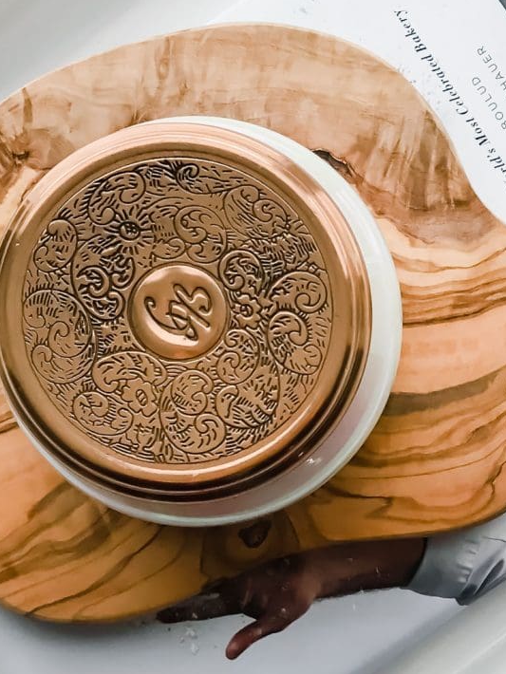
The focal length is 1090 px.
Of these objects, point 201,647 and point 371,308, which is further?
point 201,647

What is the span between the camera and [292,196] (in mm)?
409

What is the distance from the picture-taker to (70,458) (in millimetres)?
413

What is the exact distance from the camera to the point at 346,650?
1.60 feet

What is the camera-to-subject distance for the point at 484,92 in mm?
524

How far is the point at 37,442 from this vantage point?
42 cm

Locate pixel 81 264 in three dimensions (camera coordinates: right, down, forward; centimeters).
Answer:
(-6, -3, 42)

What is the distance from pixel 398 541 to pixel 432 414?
0.21ft

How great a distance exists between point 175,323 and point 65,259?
1.9 inches

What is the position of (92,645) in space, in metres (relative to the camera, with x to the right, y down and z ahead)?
(-0.07, 0.14, 0.50)

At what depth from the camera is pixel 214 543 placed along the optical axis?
0.47m

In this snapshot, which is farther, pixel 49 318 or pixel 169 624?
pixel 169 624

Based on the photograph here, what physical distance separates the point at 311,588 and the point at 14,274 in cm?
19

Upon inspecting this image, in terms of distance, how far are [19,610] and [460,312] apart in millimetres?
233

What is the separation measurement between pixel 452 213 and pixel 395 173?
3 cm

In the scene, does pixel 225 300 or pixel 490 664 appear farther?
pixel 490 664

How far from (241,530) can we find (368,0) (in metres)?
0.26

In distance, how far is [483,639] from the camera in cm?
51

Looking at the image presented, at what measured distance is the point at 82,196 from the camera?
0.42m

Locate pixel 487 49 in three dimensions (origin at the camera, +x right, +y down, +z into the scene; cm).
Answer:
(11, -14, 53)

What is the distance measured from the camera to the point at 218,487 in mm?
400
